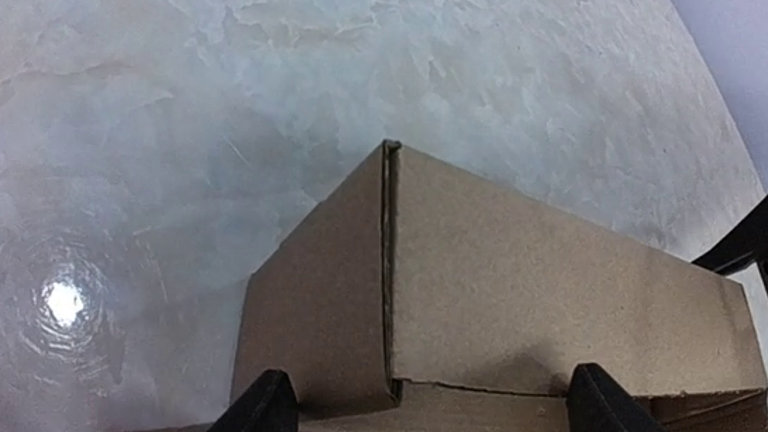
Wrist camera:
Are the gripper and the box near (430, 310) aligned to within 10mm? No.
